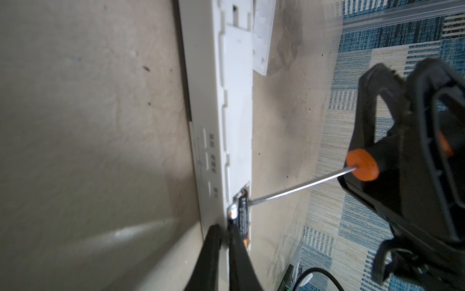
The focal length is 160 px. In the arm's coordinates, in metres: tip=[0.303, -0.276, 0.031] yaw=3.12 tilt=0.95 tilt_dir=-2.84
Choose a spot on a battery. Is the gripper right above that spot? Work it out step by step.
Battery: pixel (243, 221)
Where the gripper would land: (201, 222)
Error right in the picture ~ 0.011 m
Error up in the picture ~ 0.004 m
Picture right, in the arm's axes = (cos(yaw), sin(yaw)) = (cos(3.12), sin(3.12)) = (-1.000, 0.022)
Picture up, in the arm's axes = (-sin(yaw), cos(yaw)) = (-0.022, -1.000)
Move = error right * picture right + error up * picture up = 0.011 * (-1.000, 0.022) + 0.004 * (-0.022, -1.000) = (-0.011, -0.004) m
New position = tip + move = (0.303, -0.276) + (-0.011, -0.004) = (0.292, -0.280) m
Distance to move = sqrt((-0.011)**2 + (-0.004)**2) = 0.012 m
Lined up (within 0.02 m)? 0.012 < 0.02, so yes
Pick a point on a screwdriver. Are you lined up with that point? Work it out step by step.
Screwdriver: pixel (362, 168)
Where the gripper would land: (201, 222)
Error right in the picture ~ 0.068 m
Error up in the picture ~ 0.031 m
Picture right, in the arm's axes = (cos(yaw), sin(yaw)) = (cos(3.12), sin(3.12)) = (-1.000, 0.022)
Picture up, in the arm's axes = (-sin(yaw), cos(yaw)) = (-0.022, -1.000)
Move = error right * picture right + error up * picture up = 0.068 * (-1.000, 0.022) + 0.031 * (-0.022, -1.000) = (-0.069, -0.030) m
New position = tip + move = (0.303, -0.276) + (-0.069, -0.030) = (0.234, -0.306) m
Distance to move = sqrt((-0.069)**2 + (-0.030)**2) = 0.075 m
Lined up (within 0.02 m)? 0.075 >= 0.02, so no
